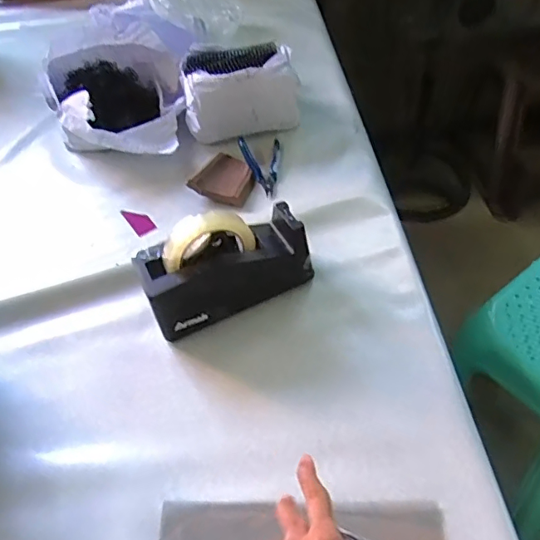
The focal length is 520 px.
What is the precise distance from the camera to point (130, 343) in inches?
24.54

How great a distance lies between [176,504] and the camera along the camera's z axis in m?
0.495

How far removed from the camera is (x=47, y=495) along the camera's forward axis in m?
0.514

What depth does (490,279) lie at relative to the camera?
166.5 cm

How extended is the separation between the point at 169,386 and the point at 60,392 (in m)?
0.130

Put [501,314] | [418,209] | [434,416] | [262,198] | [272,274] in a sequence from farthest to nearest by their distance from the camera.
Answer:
[418,209]
[501,314]
[262,198]
[272,274]
[434,416]

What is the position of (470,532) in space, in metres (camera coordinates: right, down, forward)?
(0.179, 0.235, 0.462)

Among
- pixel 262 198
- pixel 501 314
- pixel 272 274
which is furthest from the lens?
pixel 501 314

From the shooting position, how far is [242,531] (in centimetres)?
47.1

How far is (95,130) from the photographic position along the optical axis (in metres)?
0.789

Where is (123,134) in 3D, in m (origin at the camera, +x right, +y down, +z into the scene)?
(-0.227, -0.211, 0.802)

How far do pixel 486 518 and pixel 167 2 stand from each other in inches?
41.11

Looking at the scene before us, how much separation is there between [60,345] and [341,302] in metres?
0.350

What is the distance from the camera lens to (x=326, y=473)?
0.505 meters

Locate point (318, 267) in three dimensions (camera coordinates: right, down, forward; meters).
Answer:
(0.064, -0.004, 0.682)

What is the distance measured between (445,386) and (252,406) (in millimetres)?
207

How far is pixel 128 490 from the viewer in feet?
1.672

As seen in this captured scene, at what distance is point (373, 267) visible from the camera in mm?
683

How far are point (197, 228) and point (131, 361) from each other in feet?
0.584

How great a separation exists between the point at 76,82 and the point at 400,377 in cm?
68.3

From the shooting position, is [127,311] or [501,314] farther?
[501,314]

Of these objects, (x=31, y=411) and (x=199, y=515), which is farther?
(x=31, y=411)

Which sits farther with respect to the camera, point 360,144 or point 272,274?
point 360,144
